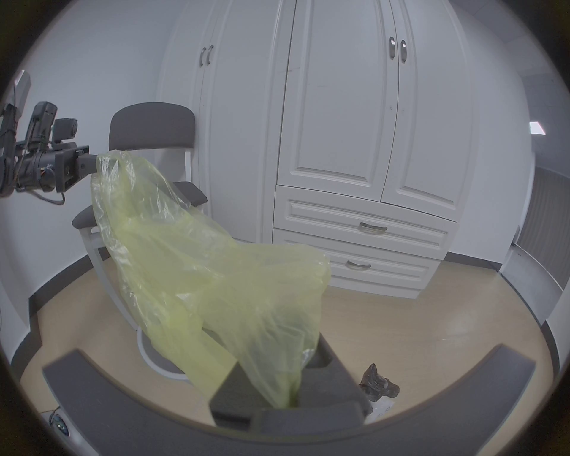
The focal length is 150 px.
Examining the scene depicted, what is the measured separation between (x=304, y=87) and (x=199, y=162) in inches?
21.60

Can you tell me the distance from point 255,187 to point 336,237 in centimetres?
38.9

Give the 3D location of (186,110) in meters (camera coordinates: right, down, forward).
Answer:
(-0.441, -0.524, 0.501)

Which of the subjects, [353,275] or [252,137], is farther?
[353,275]

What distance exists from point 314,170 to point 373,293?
648 millimetres

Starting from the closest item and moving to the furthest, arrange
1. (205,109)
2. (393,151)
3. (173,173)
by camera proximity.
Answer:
1. (393,151)
2. (205,109)
3. (173,173)

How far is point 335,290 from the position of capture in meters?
0.698

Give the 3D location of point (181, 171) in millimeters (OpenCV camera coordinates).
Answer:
(-536, -296, 674)

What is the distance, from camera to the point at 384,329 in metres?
0.490

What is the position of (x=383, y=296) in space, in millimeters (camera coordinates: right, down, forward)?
(493, 343, 661)

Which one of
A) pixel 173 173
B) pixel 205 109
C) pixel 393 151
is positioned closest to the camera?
pixel 393 151

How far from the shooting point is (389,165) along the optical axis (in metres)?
0.453

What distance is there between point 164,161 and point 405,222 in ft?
3.980

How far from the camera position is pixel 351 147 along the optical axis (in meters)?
0.469

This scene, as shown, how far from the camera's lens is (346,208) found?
1.800 feet

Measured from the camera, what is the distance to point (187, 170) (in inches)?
24.01

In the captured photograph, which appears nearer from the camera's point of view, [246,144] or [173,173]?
[246,144]

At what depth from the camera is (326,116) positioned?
1.464 ft

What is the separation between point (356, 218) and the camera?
0.552 metres

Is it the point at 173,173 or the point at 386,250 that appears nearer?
the point at 386,250

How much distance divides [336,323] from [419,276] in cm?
45.3

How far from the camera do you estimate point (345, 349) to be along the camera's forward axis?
42.7 centimetres

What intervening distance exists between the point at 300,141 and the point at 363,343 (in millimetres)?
768
